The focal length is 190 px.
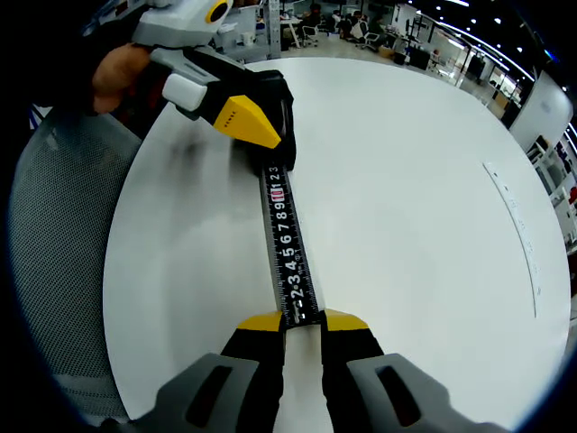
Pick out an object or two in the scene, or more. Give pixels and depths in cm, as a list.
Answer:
- blade (287,236): 13.4 cm

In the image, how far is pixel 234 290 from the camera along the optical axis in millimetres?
132

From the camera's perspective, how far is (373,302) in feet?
0.413

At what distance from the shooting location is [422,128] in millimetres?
226

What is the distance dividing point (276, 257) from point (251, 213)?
5.2cm

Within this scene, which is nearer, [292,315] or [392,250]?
[292,315]

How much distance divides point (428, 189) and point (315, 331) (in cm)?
18.2

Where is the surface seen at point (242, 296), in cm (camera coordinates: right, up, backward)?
(-3.9, -5.5, -13.0)

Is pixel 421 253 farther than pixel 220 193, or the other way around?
pixel 220 193

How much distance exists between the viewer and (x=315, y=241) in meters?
0.149

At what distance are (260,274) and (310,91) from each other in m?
0.288

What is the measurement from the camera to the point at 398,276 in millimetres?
133

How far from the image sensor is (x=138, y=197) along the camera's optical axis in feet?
0.575

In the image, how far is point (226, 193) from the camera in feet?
0.561

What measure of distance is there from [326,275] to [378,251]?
4.7 centimetres

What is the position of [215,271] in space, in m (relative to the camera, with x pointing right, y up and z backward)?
(-0.064, -0.039, -0.138)

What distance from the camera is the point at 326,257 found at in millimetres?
143

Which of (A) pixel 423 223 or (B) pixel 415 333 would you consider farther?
(A) pixel 423 223
